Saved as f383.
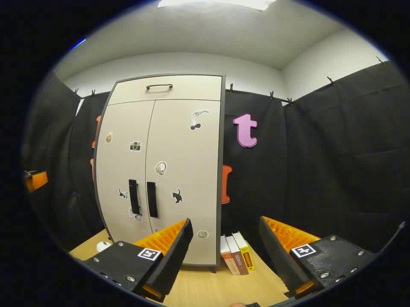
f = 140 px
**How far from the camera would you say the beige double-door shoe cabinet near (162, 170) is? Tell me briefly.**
It's roughly 47 cm from the lens.

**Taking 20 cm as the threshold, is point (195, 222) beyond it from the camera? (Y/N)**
Y

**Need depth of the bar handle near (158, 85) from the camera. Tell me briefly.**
It's about 50 cm away.

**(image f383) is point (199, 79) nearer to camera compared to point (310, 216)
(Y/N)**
Y

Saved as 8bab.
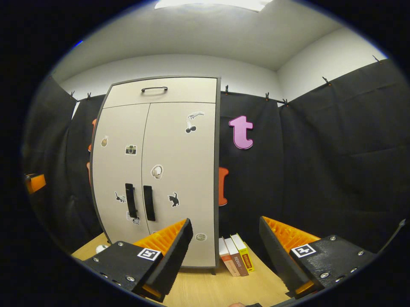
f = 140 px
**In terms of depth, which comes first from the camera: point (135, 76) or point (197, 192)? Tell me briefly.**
Closer: point (197, 192)

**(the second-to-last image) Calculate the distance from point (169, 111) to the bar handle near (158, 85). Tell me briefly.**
The distance is about 16 cm.

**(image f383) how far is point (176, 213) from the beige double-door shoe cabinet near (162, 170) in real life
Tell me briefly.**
I'd say 18 cm.

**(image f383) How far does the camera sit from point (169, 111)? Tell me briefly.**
I'd say 50 cm.

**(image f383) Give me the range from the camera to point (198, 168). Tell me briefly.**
It's 47 cm away.

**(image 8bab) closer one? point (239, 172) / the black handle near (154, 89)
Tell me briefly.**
The black handle near (154, 89) sits closer.

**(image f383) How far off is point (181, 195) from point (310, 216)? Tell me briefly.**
Roughly 89 cm in a straight line.

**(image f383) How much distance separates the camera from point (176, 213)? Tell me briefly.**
Maybe 45 cm.

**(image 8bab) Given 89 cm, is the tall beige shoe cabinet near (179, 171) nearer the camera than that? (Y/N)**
Y

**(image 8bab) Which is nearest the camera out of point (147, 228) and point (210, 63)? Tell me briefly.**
It looks like point (147, 228) is nearer.

